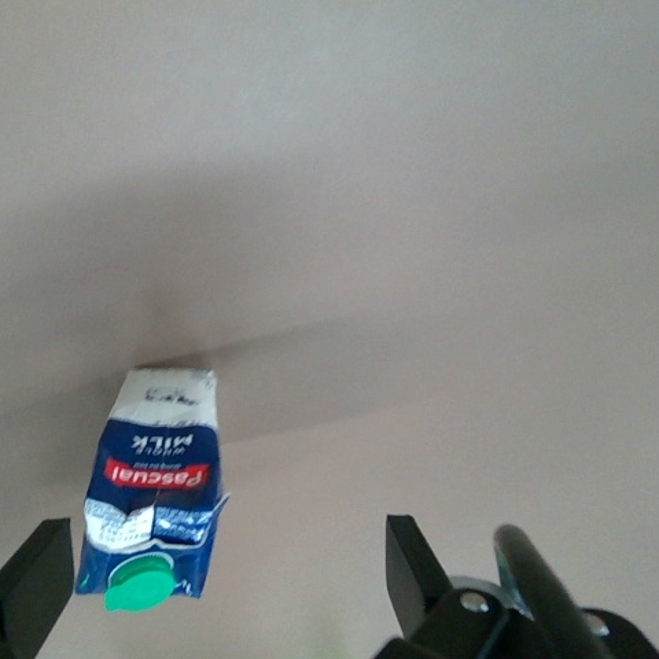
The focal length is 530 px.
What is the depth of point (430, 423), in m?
0.482
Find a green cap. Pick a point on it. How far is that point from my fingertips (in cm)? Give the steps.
Where the fingertips would meet: pixel (229, 525), depth: about 16.4 cm
Green cap: pixel (140, 582), depth: about 26.1 cm
Ahead = object depth - fingertip depth = 26.1 - 16.4 = 9.7 cm
Right of the fingertips: about -5.0 cm
Down from the fingertips: about 6.4 cm
Distance = sqrt(ahead^2 + right^2 + down^2) = sqrt(9.7^2 + (-5.0)^2 + 6.4^2) = 12.7 cm
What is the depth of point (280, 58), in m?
0.373
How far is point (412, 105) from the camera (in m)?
0.391
